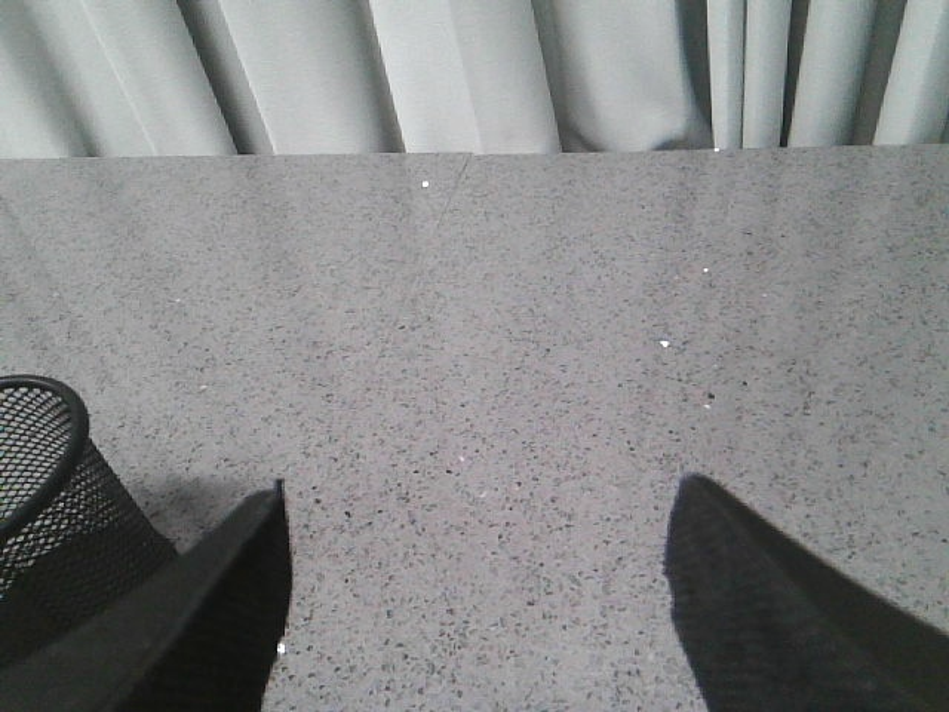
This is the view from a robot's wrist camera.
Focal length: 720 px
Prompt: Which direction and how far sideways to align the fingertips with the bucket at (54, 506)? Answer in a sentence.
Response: To line the gripper up with the bucket at (54, 506), it needs to move 14.4cm left.

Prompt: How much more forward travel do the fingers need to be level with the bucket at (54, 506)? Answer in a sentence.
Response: Projected onto the approach axis, the distance from the fingertips to the bucket at (54, 506) comes to 11.7cm.

